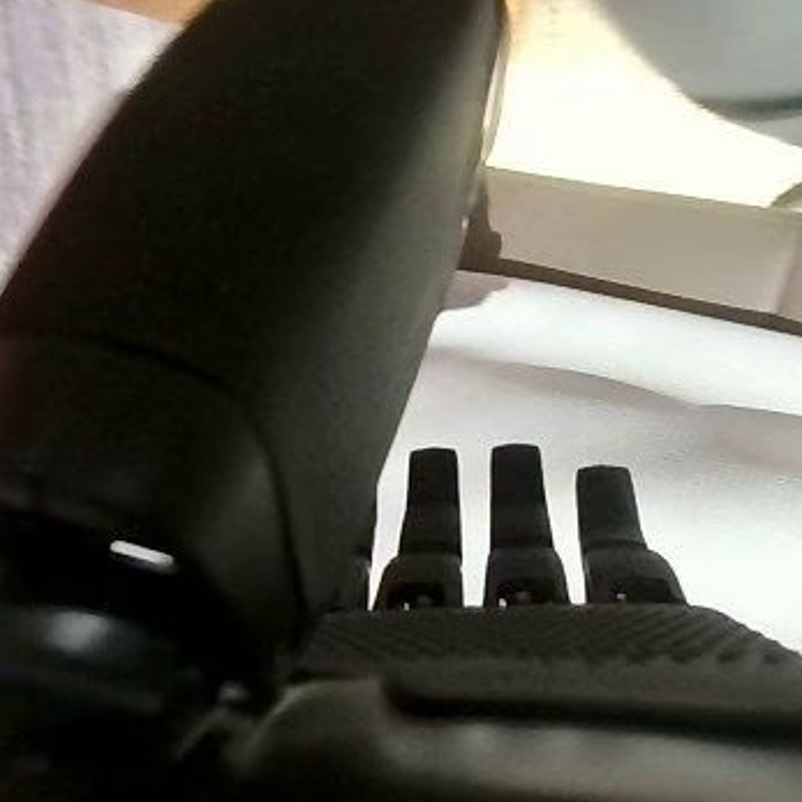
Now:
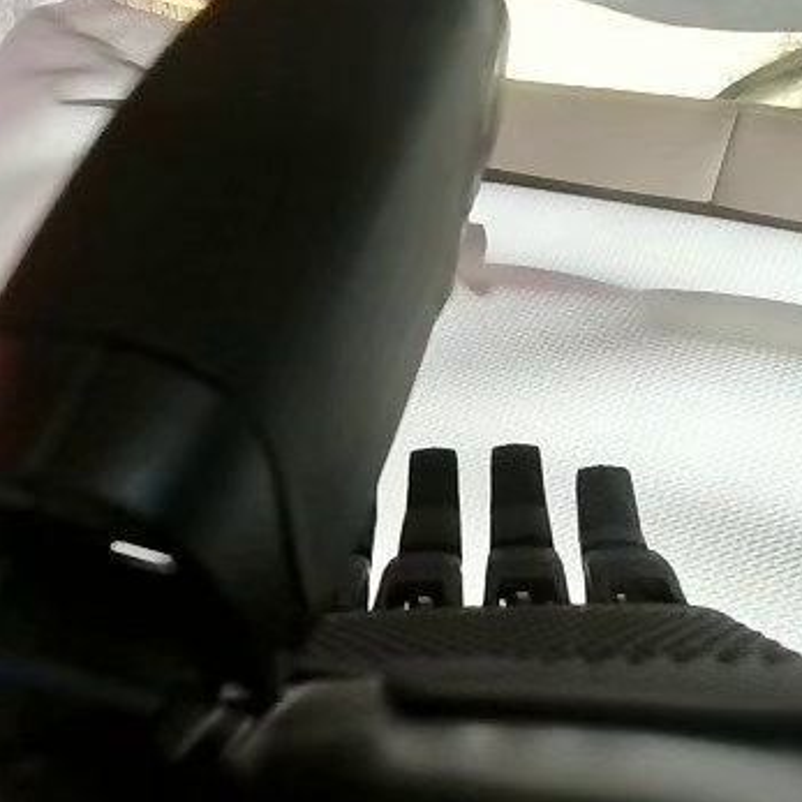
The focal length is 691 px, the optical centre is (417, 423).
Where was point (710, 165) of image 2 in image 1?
[776, 277]
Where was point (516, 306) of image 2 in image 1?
[572, 418]
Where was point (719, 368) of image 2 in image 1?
[790, 500]
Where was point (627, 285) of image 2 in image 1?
[689, 401]
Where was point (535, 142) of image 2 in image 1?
[594, 244]
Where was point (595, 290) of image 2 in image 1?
[655, 405]
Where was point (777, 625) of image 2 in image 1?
out of view
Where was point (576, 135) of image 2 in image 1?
[636, 239]
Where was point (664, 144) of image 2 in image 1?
[727, 252]
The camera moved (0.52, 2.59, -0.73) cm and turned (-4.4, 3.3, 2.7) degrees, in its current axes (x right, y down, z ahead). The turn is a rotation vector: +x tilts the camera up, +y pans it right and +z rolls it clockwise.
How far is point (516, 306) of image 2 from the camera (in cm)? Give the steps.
Same point in image 1: (572, 418)
Lens distortion: small
With the camera's turn undone = (572, 418) rotated by (4.4, -3.3, -2.7) degrees = (530, 359)
Parallax in y = 359 - 306 = 53 px
Pixels from centre = 359 - 423 = -64 px
Depth = (focal length * move down - pixels from centre * move ahead) / parallax = (691 * 2.59 - (-64) * (-0.73)) / 53 = (1789.69 - 46.72) / 53 = 1742.97 / 53 = 32.9 cm
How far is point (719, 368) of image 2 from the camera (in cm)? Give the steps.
Same point in image 1: (790, 500)
Lens distortion: small
With the camera's turn undone = (790, 500) rotated by (4.4, -3.3, -2.7) degrees = (740, 429)
Parallax in y = 429 - 368 = 61 px
Pixels from centre = 429 - 423 = 6 px
Depth = (focal length * move down - pixels from centre * move ahead) / parallax = (691 * 2.59 - 6 * (-0.73)) / 61 = (1789.69 - (-4.38)) / 61 = 1794.07 / 61 = 29.4 cm
